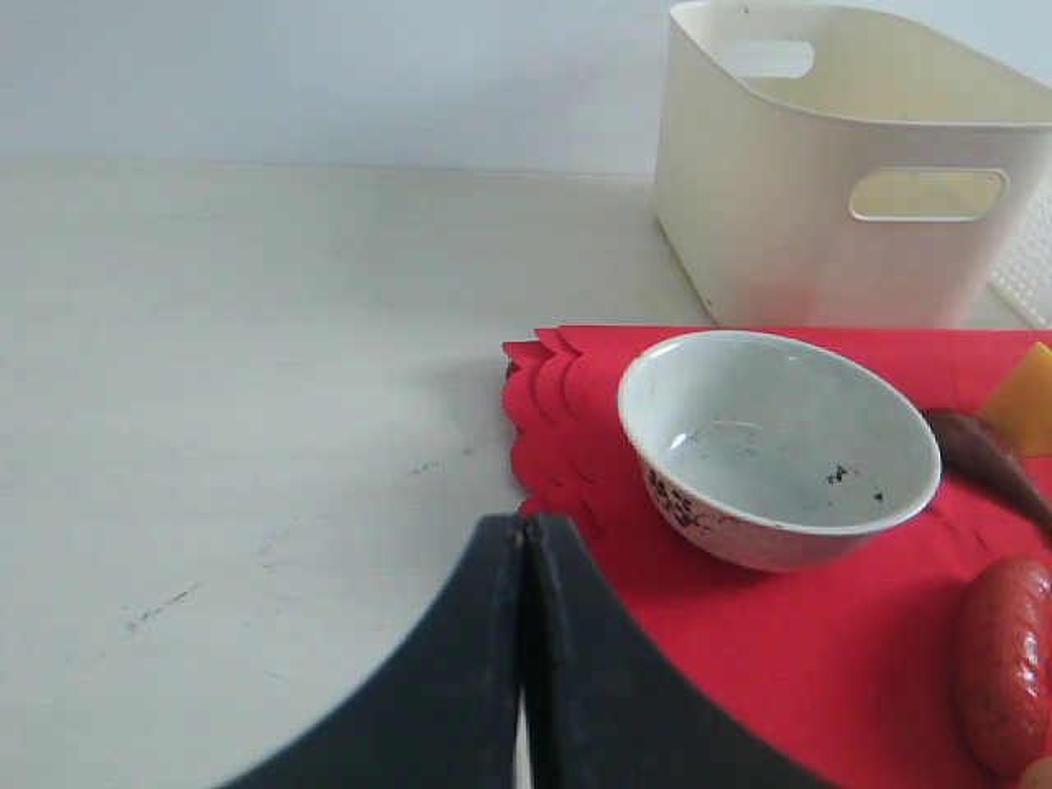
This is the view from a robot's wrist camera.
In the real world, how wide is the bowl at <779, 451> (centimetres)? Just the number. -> 11.2
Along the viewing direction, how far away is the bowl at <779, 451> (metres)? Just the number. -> 0.371
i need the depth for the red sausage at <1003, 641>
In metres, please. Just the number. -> 0.275
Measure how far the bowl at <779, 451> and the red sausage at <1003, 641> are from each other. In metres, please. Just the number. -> 0.118
